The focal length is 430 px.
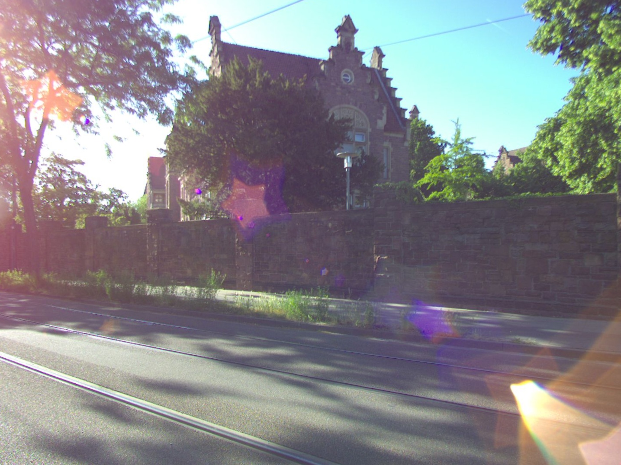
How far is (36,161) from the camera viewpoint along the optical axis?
1434 cm

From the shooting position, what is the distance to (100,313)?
1018 centimetres

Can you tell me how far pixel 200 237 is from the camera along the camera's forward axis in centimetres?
1461

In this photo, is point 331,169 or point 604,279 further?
point 331,169

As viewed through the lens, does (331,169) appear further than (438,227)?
Yes

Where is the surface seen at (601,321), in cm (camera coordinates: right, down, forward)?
(512, 153, 795)

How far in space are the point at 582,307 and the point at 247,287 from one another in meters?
8.46

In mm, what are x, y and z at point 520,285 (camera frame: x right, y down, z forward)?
(4228, 1053, 9032)

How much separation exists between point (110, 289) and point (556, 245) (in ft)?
34.6

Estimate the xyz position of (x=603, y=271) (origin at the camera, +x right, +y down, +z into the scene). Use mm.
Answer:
(5345, 694, 8263)

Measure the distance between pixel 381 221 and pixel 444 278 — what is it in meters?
1.95

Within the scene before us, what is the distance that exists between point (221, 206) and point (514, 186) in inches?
2513

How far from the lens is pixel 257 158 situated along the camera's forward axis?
16828 millimetres

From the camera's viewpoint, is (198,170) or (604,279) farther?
(198,170)

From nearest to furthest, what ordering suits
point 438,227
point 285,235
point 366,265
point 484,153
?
point 438,227 < point 366,265 < point 285,235 < point 484,153

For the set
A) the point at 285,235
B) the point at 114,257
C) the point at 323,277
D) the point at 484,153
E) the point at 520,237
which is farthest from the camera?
the point at 484,153

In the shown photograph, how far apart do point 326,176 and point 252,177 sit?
4536mm

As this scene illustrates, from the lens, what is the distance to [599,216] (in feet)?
27.3

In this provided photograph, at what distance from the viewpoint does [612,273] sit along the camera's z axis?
26.8 feet

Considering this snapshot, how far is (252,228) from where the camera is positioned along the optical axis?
43.0 feet

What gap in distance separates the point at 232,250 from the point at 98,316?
480 centimetres

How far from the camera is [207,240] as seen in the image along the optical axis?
14.4m

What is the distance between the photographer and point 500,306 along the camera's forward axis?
29.9 ft
